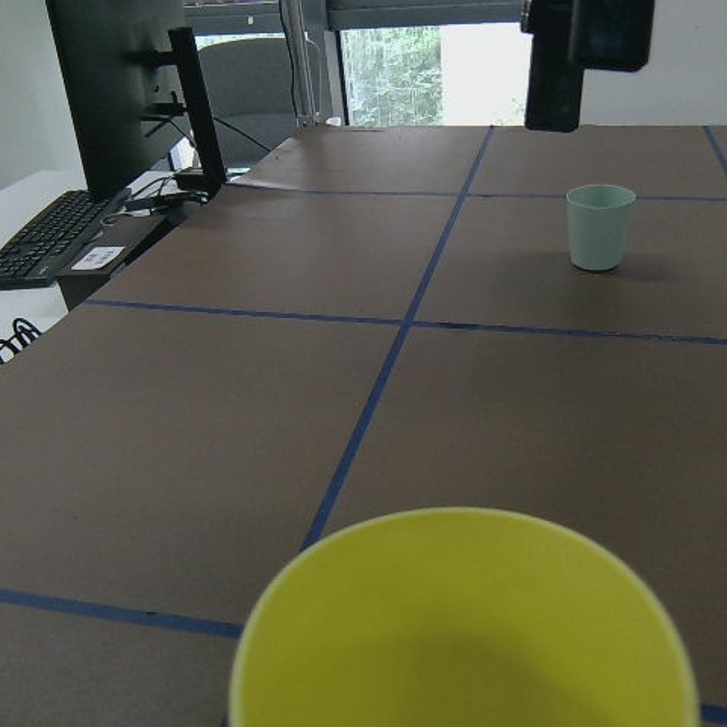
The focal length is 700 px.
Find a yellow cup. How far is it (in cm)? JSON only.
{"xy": [450, 617], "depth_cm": 16.2}
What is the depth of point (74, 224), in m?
1.283
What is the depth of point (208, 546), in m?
0.502
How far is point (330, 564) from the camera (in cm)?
15.4
